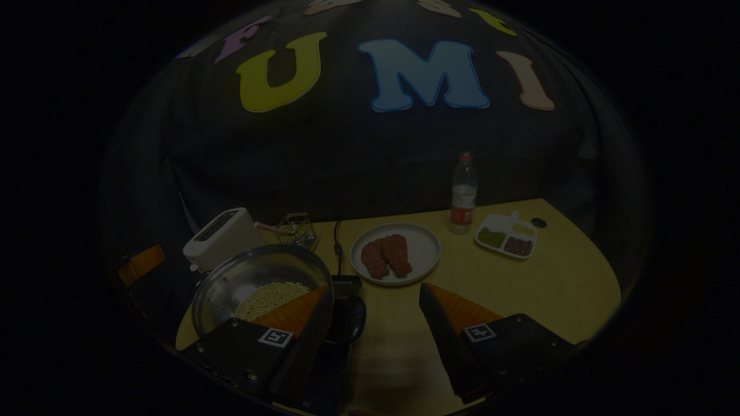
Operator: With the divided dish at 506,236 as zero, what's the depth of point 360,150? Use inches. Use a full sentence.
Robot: Measured from the camera, point 360,150 sits behind the divided dish at 506,236 by 5.2 inches.
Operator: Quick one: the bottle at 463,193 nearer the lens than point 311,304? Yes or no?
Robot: no
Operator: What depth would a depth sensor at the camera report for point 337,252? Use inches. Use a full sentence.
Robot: From where the picture was taken, point 337,252 is about 17.8 inches away.
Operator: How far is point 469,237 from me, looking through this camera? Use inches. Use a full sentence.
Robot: Point 469,237 is at a depth of 17.5 inches.
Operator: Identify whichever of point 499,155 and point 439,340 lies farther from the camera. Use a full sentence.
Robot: As for point 499,155 and point 439,340, the farther away is point 499,155.
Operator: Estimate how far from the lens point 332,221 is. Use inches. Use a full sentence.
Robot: Measured from the camera, point 332,221 is 25.2 inches away.
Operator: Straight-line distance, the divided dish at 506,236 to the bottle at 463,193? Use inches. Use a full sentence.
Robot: Taking depth into account, the divided dish at 506,236 and the bottle at 463,193 are 6.9 inches apart.
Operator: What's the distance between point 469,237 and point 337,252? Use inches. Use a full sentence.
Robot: The actual distance between point 469,237 and point 337,252 is close to 13.9 inches.
